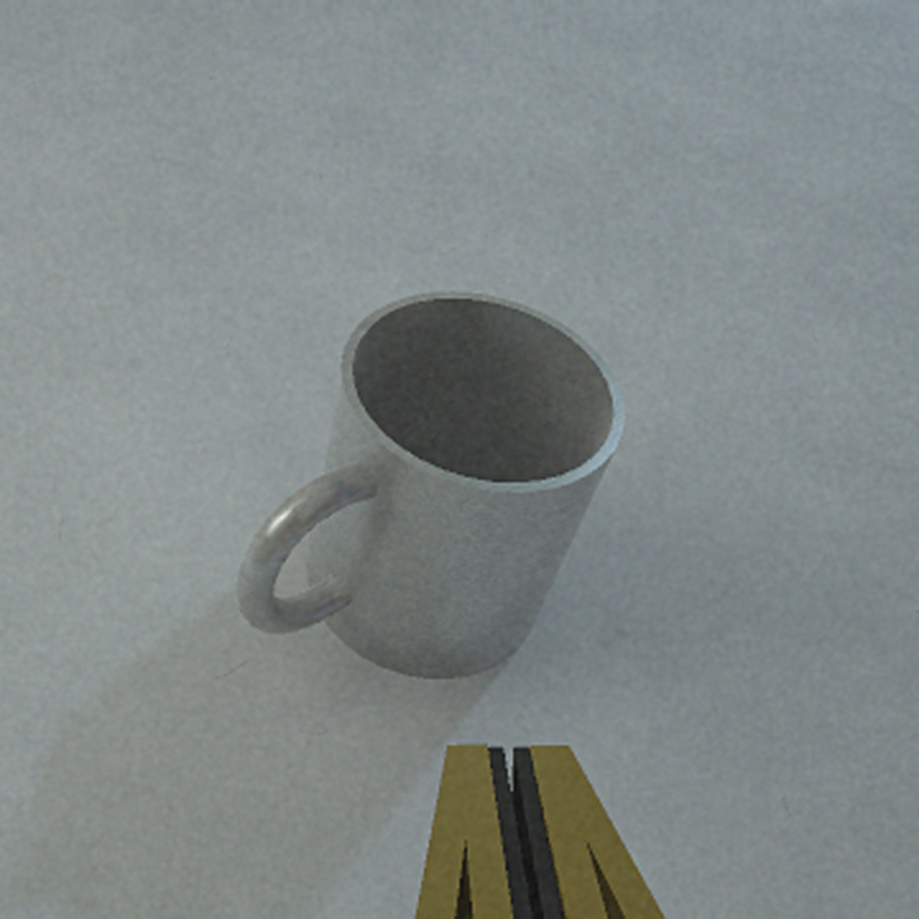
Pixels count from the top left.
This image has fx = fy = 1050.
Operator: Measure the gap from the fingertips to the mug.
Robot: around 16.5 centimetres
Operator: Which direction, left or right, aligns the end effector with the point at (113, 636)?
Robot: left
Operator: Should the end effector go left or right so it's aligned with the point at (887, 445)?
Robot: right
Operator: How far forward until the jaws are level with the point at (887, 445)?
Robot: around 32.0 centimetres
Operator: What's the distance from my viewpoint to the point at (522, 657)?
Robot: around 32.4 centimetres
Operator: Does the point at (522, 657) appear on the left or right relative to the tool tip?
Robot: right
